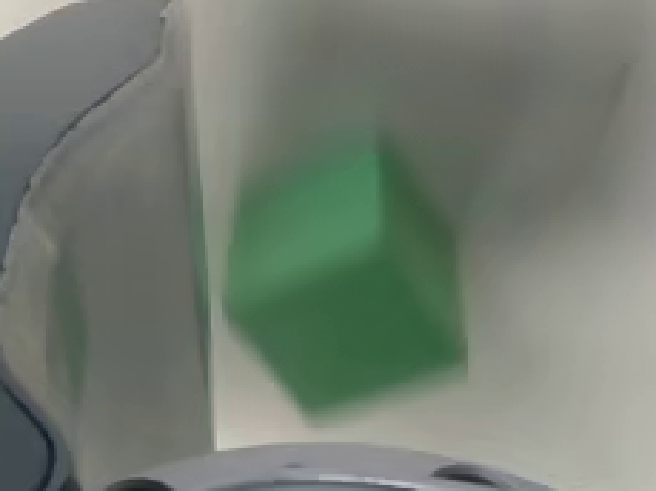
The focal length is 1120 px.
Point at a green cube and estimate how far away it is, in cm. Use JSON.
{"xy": [343, 295], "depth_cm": 23.4}
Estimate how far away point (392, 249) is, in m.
0.229
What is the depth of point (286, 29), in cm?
24.3
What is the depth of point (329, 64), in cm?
24.6
